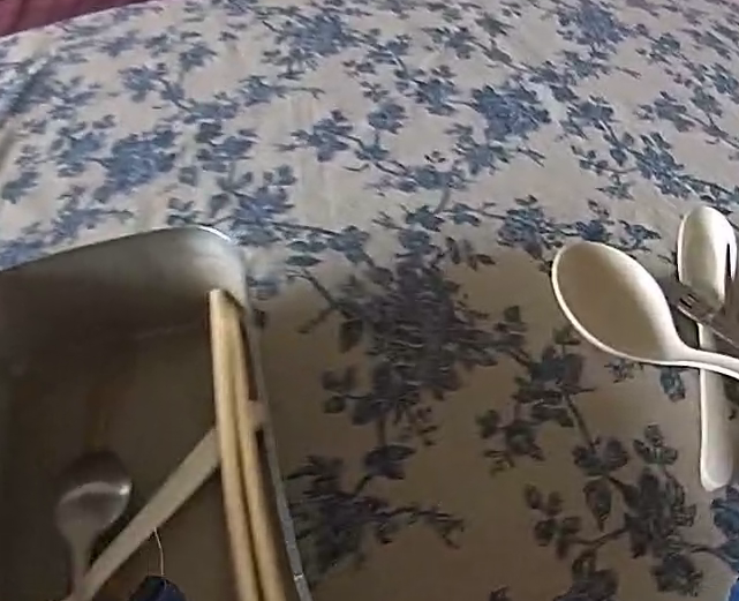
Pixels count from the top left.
Out of the spot at pixel 634,37 and the spot at pixel 38,125, the one further from the camera is the spot at pixel 634,37.
From the viewpoint of this photo, the spot at pixel 422,89 is 458mm away.
In this image, the depth of the spot at pixel 170,262 is roughly 278mm.
The distance from the spot at pixel 634,37 to the spot at pixel 338,330 is 401mm.
